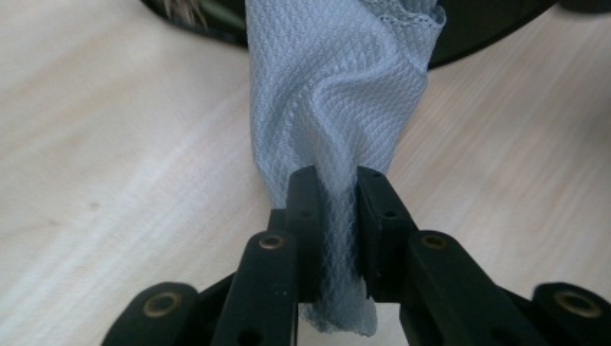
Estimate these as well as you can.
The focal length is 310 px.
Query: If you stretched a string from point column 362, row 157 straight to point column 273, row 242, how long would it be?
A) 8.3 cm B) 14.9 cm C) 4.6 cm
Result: C
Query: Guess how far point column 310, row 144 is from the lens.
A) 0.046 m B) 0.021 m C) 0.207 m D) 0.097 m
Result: D
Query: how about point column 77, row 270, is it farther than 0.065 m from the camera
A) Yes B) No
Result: A
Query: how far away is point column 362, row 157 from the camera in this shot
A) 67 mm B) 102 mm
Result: B
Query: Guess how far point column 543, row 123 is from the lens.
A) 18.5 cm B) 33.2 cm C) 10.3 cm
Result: A
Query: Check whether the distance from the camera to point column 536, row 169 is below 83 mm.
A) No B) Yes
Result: A
